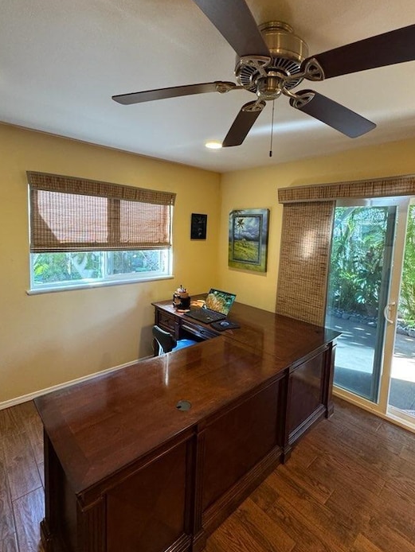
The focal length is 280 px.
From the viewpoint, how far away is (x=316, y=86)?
1.43 m

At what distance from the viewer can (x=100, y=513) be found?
110 cm

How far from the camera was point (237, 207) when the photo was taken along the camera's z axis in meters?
3.58

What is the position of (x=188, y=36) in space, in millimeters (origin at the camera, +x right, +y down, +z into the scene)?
(-78, -991, 1093)

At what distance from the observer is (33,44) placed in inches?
47.2

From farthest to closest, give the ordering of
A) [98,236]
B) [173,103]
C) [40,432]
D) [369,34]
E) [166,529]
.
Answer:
[98,236]
[40,432]
[173,103]
[166,529]
[369,34]

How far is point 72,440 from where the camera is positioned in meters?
1.20

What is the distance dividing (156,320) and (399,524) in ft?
8.31

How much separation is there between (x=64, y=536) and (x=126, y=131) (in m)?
2.54

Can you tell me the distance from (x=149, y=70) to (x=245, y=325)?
6.83 ft

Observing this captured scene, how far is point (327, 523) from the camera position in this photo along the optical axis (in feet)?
5.55

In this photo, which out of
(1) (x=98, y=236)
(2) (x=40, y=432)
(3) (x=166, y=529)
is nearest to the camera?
(3) (x=166, y=529)

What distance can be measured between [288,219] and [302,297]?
840 millimetres

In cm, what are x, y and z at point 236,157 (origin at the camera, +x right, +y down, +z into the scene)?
(31, -128, 291)

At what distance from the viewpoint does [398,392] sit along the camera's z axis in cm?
270

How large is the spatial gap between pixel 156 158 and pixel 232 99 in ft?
5.56

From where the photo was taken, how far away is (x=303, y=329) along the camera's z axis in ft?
8.49

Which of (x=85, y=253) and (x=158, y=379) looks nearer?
(x=158, y=379)

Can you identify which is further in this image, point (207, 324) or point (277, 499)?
point (207, 324)

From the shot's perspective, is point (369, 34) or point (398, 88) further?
point (398, 88)

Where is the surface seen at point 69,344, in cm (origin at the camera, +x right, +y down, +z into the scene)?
(-135, 66, 288)

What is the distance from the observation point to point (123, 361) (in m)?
3.29

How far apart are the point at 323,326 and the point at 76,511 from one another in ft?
7.63
